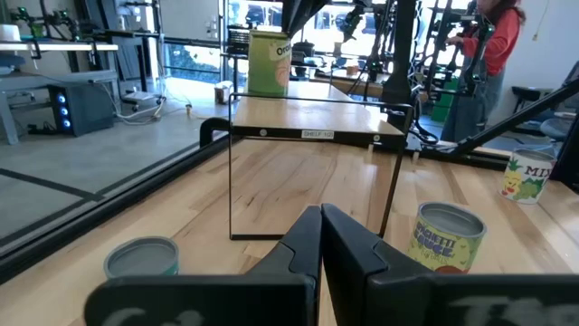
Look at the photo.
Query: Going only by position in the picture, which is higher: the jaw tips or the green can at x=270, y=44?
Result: the green can at x=270, y=44
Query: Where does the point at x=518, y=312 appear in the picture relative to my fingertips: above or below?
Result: below
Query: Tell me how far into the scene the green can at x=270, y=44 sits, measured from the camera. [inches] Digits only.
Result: 16.6
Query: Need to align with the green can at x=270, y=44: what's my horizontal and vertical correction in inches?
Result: left 1.7, up 3.0
